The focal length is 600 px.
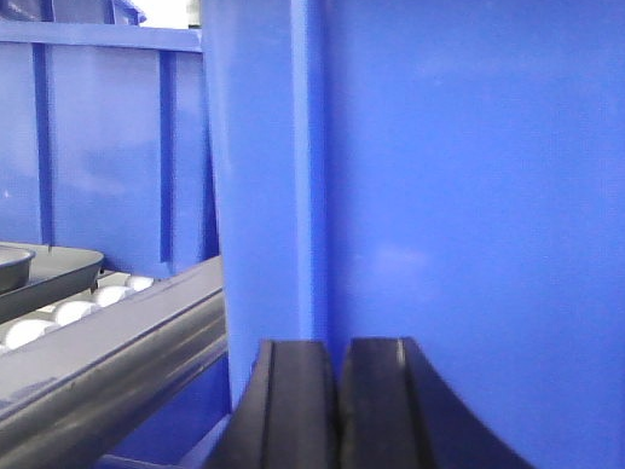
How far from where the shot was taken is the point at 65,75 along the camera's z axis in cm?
43.3

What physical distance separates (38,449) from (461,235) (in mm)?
182

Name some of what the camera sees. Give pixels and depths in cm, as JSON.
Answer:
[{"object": "blue bin", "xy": [486, 189], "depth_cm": 14.5}]

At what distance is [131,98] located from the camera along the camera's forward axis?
42.3 centimetres

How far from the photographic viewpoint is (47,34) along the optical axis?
16.66 inches

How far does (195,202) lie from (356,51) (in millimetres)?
305

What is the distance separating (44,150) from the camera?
0.453 meters

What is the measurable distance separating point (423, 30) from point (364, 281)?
0.212 ft

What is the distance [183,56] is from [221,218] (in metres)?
0.287

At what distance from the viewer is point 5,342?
0.358 meters

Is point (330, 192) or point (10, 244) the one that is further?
point (10, 244)

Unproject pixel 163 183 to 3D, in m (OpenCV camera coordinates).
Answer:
(-0.108, -0.037, 0.435)

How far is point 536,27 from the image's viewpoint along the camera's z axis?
0.131m

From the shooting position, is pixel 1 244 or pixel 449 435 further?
pixel 1 244

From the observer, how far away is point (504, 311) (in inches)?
5.94

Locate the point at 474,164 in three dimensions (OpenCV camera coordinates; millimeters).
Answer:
(40, -17, 145)

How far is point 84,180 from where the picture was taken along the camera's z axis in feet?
1.480

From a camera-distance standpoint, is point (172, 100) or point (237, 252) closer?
point (237, 252)
